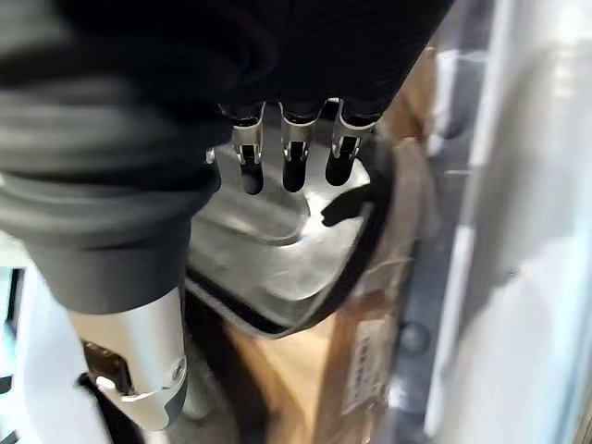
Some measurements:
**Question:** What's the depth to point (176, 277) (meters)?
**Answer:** 0.077 meters

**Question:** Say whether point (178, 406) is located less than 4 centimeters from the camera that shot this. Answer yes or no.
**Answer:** no

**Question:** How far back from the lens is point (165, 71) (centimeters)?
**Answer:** 4.8 centimeters

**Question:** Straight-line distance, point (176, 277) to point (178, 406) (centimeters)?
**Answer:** 4.9 centimeters

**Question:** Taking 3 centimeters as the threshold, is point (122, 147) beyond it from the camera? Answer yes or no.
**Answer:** yes

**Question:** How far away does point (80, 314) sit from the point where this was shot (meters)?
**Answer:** 0.072 meters

